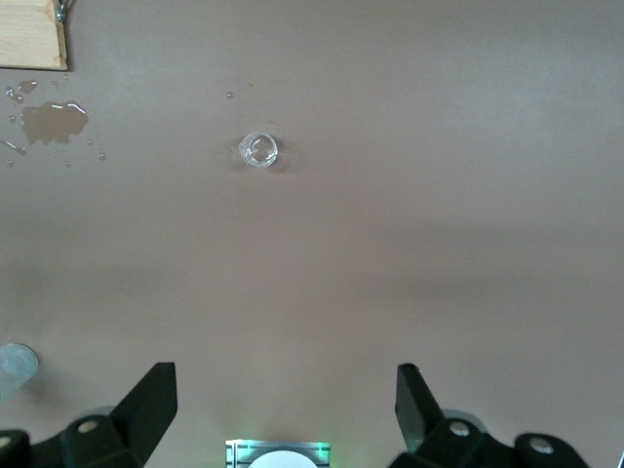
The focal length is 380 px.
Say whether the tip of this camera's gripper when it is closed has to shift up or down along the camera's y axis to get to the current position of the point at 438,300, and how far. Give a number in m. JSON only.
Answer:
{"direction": "down", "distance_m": 0.050}

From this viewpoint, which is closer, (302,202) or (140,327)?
(302,202)

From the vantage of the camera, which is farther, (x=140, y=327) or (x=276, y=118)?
(x=140, y=327)

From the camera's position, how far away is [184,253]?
1.992ft

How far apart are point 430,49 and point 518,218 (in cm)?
29.7

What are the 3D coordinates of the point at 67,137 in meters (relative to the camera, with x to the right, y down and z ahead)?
(-0.368, -0.146, 0.557)

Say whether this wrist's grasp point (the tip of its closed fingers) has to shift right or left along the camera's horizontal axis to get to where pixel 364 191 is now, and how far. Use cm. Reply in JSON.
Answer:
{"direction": "right", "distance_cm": 8.8}

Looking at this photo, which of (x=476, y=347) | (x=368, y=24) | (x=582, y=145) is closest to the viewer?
(x=368, y=24)

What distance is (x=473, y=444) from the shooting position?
0.098 meters

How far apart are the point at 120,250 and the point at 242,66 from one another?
344mm

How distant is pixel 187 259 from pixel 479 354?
529 mm

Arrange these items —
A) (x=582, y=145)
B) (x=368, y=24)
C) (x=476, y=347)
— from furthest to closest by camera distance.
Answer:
(x=476, y=347), (x=582, y=145), (x=368, y=24)

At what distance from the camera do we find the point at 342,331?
25.51 inches

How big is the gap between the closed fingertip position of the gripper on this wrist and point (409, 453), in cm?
7.9

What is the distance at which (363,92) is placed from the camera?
0.548m

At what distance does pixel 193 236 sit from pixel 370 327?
0.330 metres

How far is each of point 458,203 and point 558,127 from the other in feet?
0.605

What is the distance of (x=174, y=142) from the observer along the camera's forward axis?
1.843ft

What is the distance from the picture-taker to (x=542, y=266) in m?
0.625

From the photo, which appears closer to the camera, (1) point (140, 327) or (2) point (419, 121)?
(2) point (419, 121)

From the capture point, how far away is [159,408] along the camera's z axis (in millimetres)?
134

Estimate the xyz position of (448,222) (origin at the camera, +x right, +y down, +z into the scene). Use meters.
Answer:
(0.215, -0.021, 0.602)

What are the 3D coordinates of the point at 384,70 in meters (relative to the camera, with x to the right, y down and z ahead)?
(0.101, -0.238, 0.541)

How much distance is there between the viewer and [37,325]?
0.635 m

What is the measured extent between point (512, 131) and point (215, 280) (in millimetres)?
519

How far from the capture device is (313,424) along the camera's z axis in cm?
69.8

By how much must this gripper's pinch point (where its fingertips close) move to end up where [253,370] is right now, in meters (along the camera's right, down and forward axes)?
(-0.098, 0.179, 0.501)
